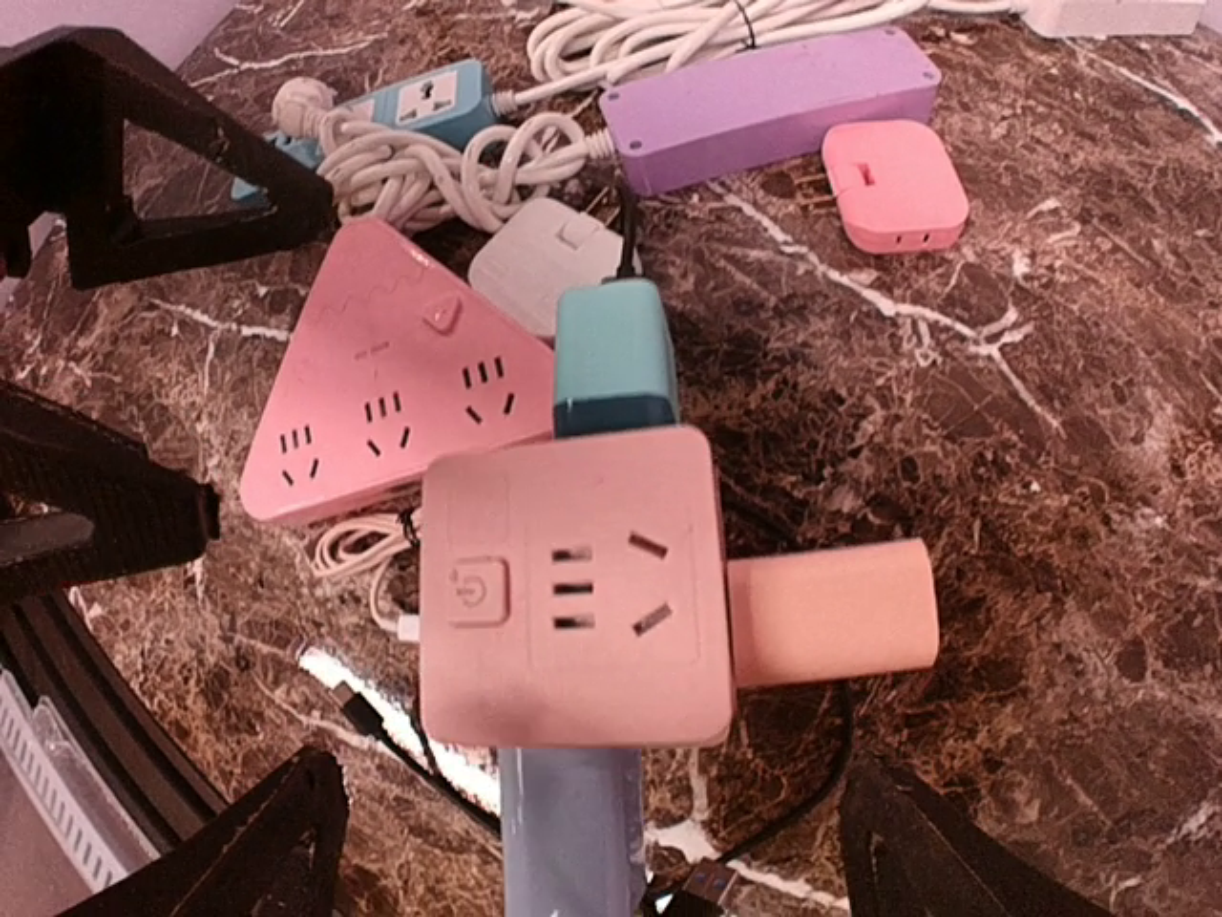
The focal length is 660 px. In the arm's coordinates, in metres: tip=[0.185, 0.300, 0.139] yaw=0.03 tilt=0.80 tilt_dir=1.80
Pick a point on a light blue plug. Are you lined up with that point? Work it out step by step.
Light blue plug: at (617, 383)
Where the gripper would land, going straight down: (627, 768)
Error right in the image ≈ 0.000 m
Error up in the image ≈ 0.082 m
Image right, in the arm's axes = (cos(yaw), sin(yaw)) = (cos(0.03), sin(0.03)) = (1.000, 0.030)
Image up, in the arm's axes = (-sin(yaw), cos(yaw)) = (-0.030, 1.000)
Move = error right × image right + error up × image up = 0.000 × (1.000, 0.030) + 0.082 × (-0.030, 1.000) = (-0.002, 0.082) m
Goal = tip + move = (0.185, 0.300) + (-0.002, 0.082) = (0.183, 0.382) m
Distance to move = √((-0.002)² + 0.082²) = 0.082 m
Lined up (within 0.02 m)? 0.082 ≥ 0.02, so no
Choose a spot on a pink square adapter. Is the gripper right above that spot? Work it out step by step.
Pink square adapter: at (902, 199)
Where the gripper would land, going straight down: (627, 768)
Error right in the image ≈ 0.109 m
Error up in the image ≈ 0.200 m
Image right, in the arm's axes = (cos(yaw), sin(yaw)) = (cos(0.03), sin(0.03)) = (1.000, 0.030)
Image up, in the arm's axes = (-sin(yaw), cos(yaw)) = (-0.030, 1.000)
Move = error right × image right + error up × image up = 0.109 × (1.000, 0.030) + 0.200 × (-0.030, 1.000) = (0.103, 0.203) m
Goal = tip + move = (0.185, 0.300) + (0.103, 0.203) = (0.288, 0.503) m
Distance to move = √(0.103² + 0.203²) = 0.228 m
Lined up (within 0.02 m)? 0.228 ≥ 0.02, so no
